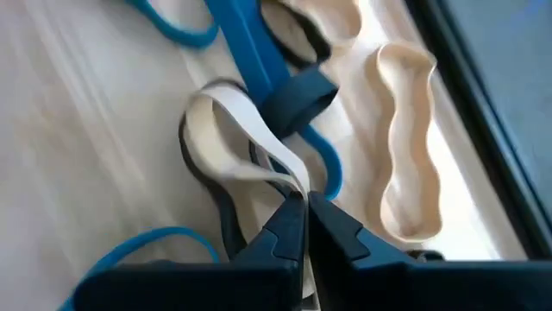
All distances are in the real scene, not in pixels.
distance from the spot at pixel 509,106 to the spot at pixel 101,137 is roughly 11.8 in
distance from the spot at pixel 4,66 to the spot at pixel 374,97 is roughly 8.3 in
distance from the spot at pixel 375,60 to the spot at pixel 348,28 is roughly 1.1 in
